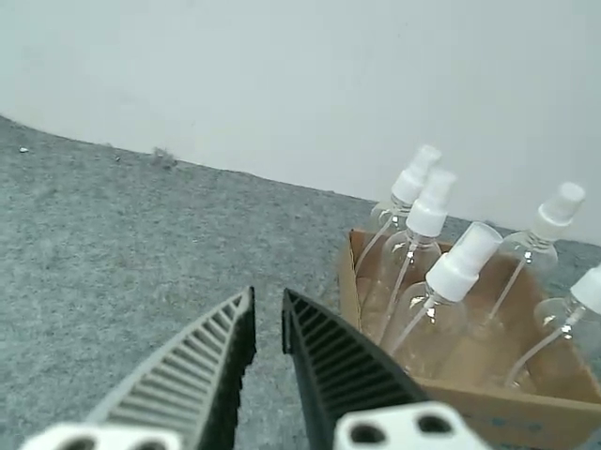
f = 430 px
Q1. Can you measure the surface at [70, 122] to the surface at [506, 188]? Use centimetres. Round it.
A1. 62 centimeters

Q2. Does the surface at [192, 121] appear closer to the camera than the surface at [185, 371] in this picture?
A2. no

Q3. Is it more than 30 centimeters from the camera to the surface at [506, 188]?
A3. yes

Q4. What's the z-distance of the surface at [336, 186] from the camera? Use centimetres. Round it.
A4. 64 centimeters

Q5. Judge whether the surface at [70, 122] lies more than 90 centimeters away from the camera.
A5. no

